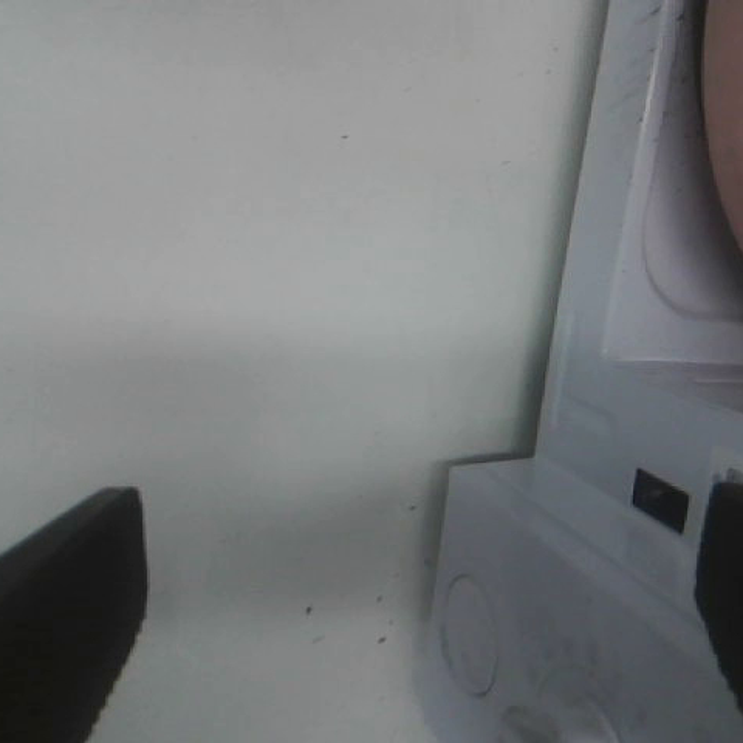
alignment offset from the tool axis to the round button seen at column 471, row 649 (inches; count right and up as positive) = [0.7, -4.4]
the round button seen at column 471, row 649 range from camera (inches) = 10.0
